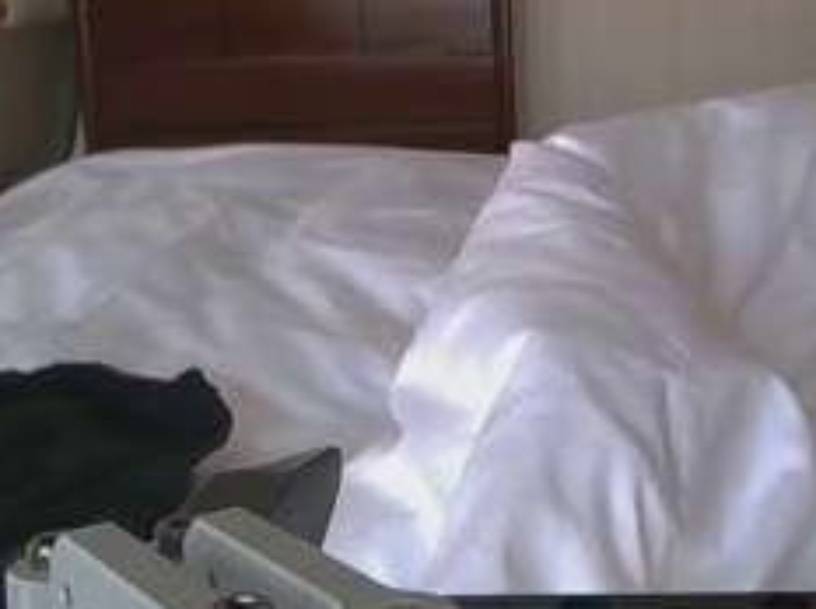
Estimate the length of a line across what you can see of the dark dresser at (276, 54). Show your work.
Physical size ≈ 111.5 cm
Opposite edges: (82, 54), (513, 54)
Size in pixels = 513 − 82 = 431 px
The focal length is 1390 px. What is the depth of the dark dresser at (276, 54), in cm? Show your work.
Depth = focal length × physical size ÷ size in pixels = 1390 × 111.5 ÷ 431 = 359.6 cm
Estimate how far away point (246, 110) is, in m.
3.580
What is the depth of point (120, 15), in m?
3.555
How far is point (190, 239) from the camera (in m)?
1.479
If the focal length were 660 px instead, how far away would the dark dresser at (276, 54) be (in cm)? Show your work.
Depth = focal length × physical size ÷ size in pixels = 660 × 111.5 ÷ 431 = 170.7 cm
